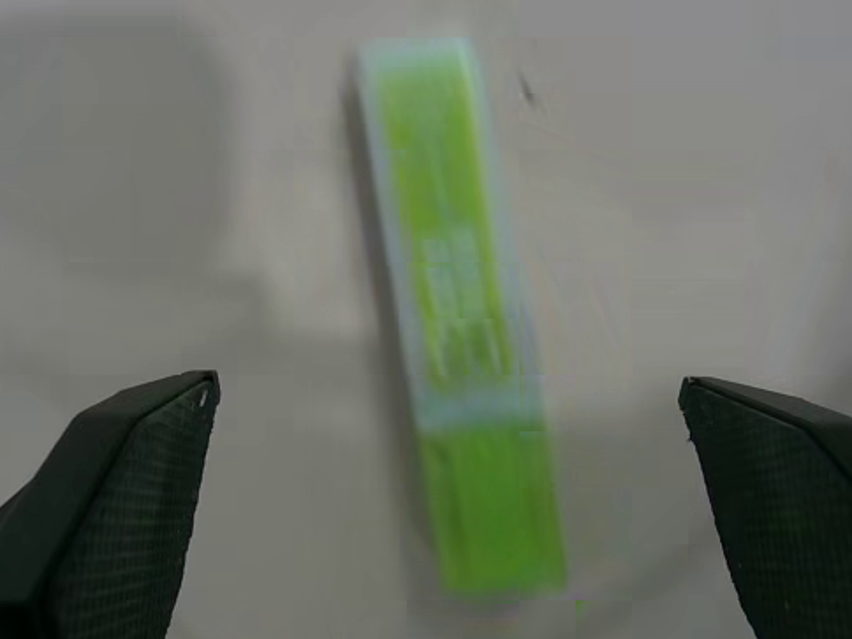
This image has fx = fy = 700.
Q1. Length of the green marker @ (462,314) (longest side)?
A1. Estimated 4.7 inches.

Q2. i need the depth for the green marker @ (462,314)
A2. I'd say 5.8 inches.

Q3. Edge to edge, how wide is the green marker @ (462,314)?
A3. That'd be about 1.1 inches.

